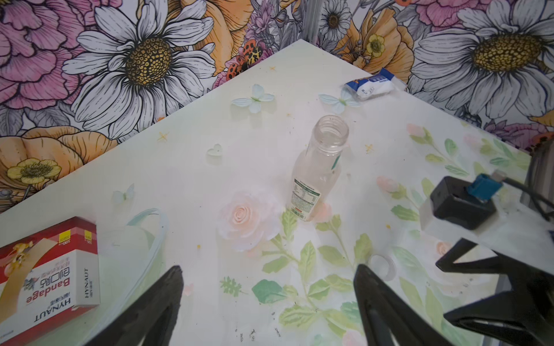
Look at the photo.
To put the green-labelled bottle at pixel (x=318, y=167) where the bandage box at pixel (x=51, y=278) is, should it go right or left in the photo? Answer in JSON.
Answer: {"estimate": "left"}
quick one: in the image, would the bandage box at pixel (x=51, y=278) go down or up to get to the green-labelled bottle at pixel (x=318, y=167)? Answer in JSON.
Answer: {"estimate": "up"}
